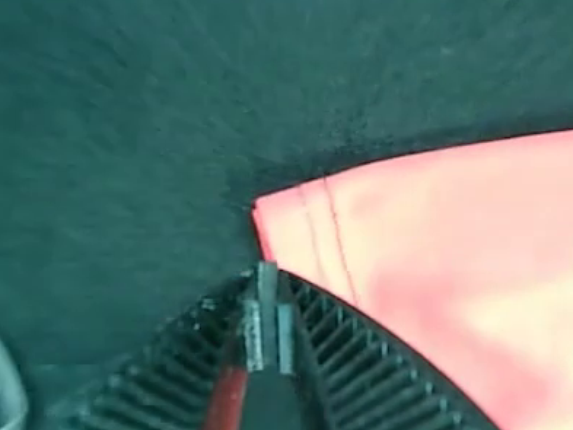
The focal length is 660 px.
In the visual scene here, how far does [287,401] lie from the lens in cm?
20.6

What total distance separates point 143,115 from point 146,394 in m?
0.119

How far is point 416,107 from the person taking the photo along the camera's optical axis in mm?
183

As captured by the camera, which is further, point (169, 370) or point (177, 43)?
point (177, 43)

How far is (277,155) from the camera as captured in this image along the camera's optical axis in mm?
193

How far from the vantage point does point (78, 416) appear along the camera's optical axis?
0.093 meters

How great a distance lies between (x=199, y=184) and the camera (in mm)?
200

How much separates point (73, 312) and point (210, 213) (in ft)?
0.185

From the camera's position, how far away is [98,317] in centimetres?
21.5

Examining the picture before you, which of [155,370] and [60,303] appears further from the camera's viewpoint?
[60,303]

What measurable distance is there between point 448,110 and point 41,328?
14.4 centimetres

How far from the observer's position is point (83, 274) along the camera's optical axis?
214 mm

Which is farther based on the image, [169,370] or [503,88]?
[503,88]

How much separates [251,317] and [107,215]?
0.100 metres

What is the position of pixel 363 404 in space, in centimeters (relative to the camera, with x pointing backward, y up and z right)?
(-9.4, -2.7, 1.1)

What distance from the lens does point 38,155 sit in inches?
8.27

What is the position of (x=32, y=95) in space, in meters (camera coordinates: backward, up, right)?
(-0.206, 0.036, -0.076)

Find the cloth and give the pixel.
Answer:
[508, 252]
